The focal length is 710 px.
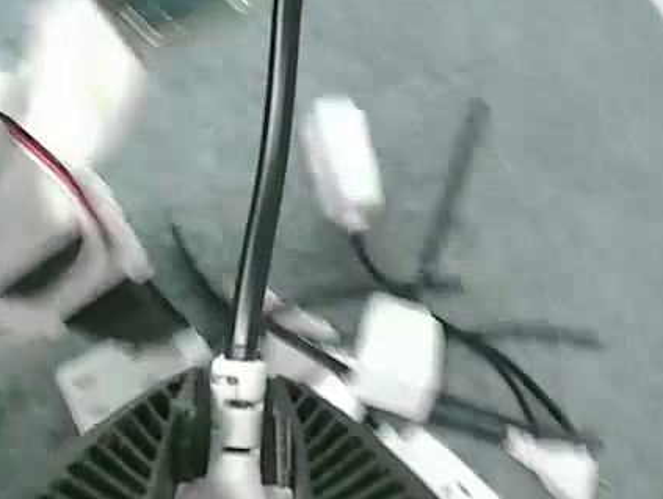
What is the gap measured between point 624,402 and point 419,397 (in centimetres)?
12.7

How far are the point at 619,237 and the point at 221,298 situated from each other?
0.760 ft

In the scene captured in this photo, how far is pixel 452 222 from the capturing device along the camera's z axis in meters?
0.386

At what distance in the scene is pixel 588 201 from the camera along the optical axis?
42.1 centimetres

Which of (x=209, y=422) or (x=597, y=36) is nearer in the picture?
(x=209, y=422)

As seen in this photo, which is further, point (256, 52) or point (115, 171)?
point (256, 52)

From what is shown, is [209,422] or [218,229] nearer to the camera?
[209,422]

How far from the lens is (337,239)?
0.360m

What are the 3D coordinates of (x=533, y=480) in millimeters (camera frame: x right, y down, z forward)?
(93, 107, 337)

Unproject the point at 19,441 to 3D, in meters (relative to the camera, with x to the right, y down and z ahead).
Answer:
(-0.121, 0.075, 0.266)

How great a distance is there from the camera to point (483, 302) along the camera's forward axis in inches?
14.56

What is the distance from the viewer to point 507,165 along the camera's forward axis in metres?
0.413

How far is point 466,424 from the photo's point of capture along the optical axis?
335 millimetres

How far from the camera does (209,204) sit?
0.342m

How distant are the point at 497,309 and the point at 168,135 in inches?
7.40

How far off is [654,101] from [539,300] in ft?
0.598

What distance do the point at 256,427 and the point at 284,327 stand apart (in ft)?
0.644

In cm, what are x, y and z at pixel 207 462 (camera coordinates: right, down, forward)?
(-2.1, 3.5, 11.6)

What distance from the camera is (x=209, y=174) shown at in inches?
13.77

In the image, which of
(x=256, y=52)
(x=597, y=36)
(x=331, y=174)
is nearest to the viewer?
(x=331, y=174)

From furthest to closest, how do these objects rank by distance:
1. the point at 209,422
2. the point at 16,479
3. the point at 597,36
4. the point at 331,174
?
the point at 597,36 → the point at 331,174 → the point at 16,479 → the point at 209,422

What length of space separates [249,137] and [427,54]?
0.424ft

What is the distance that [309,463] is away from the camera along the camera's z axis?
0.104 metres
